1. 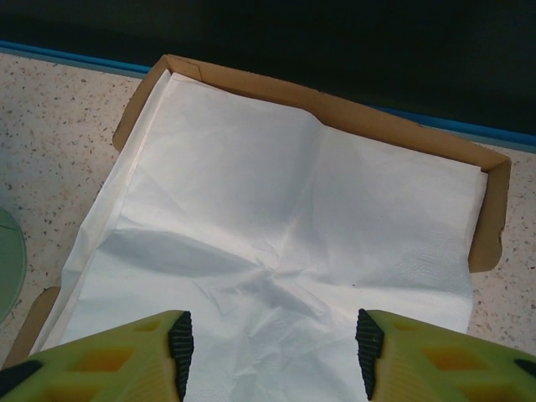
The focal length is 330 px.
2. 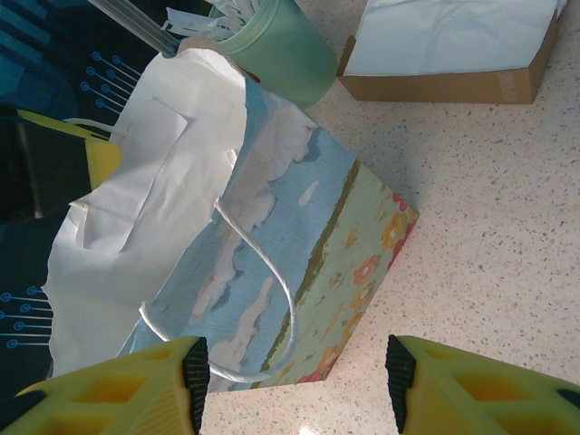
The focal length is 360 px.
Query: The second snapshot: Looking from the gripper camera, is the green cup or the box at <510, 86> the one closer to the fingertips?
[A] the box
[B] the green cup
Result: A
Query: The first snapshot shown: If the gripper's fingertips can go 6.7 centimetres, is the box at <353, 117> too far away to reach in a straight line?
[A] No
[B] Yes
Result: B
